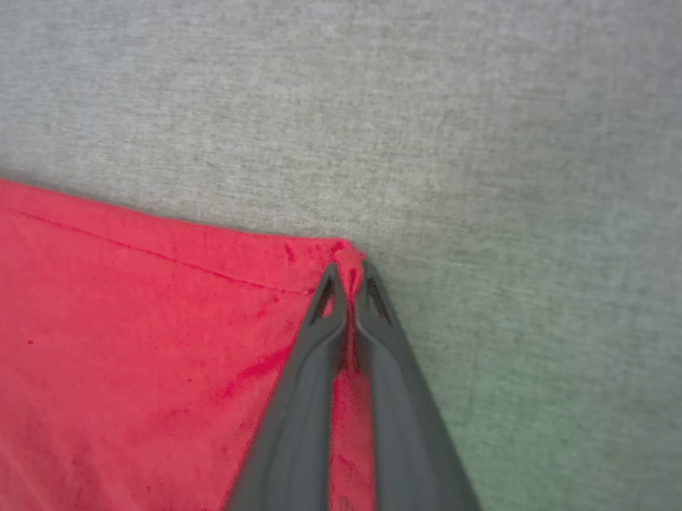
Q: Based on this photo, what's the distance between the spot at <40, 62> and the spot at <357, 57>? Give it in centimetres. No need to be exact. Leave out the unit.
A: 13
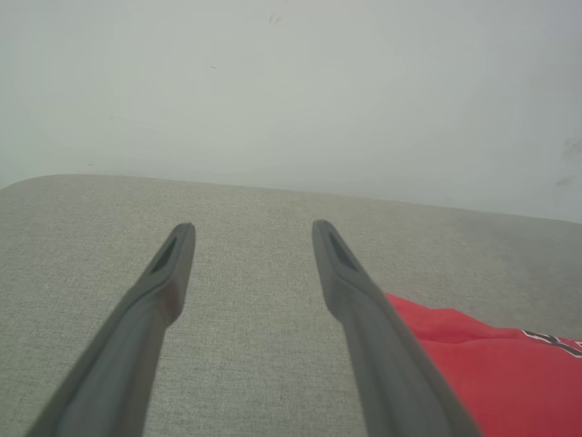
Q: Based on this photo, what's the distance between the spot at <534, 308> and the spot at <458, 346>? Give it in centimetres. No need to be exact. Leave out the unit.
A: 15
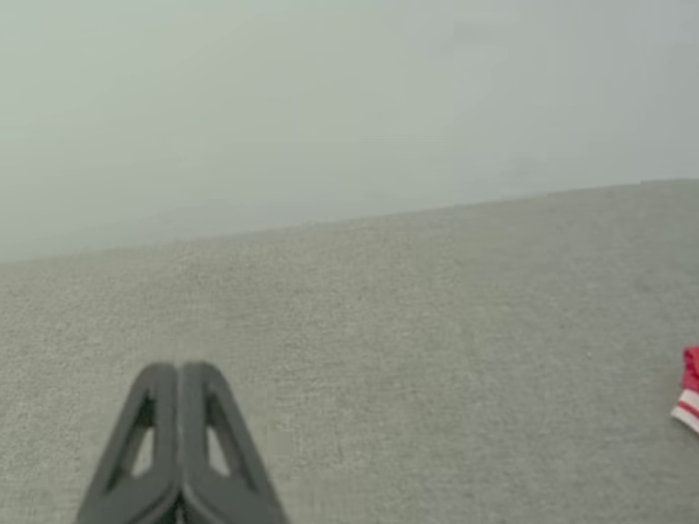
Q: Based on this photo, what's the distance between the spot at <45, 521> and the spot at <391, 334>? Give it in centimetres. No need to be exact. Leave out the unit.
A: 19
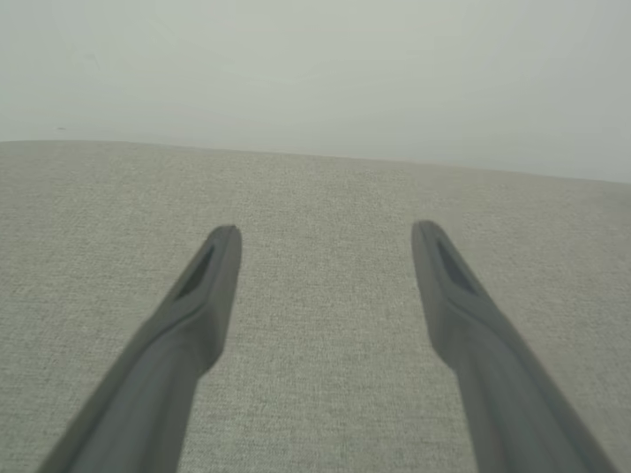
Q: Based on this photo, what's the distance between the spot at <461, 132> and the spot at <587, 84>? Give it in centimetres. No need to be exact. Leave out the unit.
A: 20
